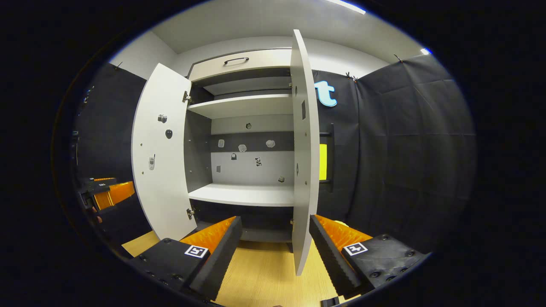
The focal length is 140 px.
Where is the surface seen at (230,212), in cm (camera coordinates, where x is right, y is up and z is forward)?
(-25.7, -37.1, 71.9)

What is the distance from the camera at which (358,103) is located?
31.61 inches

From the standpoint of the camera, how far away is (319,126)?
0.770 meters

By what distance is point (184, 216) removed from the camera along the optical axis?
1.479ft

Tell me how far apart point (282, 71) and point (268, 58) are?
91 mm

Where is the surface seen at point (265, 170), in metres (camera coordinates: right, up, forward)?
(-0.041, -0.082, 0.728)

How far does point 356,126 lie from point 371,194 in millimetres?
525

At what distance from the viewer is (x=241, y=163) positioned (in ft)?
2.422

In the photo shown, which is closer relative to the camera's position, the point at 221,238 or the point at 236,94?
the point at 221,238

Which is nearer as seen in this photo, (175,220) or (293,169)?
(175,220)

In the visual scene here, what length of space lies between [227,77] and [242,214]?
31.93 inches

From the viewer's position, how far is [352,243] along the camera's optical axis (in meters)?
0.069

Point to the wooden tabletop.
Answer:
(260, 277)

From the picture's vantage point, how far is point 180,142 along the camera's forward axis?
47.5 cm

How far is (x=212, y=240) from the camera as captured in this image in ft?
0.281

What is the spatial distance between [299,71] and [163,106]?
468mm

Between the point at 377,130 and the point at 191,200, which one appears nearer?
the point at 191,200

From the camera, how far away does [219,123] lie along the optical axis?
0.734 m
